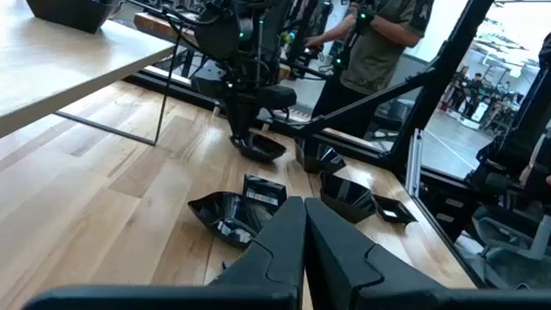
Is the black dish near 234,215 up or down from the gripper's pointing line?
Down
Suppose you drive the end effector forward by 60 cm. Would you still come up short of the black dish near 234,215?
No
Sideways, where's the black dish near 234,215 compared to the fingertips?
5.7 cm to the left
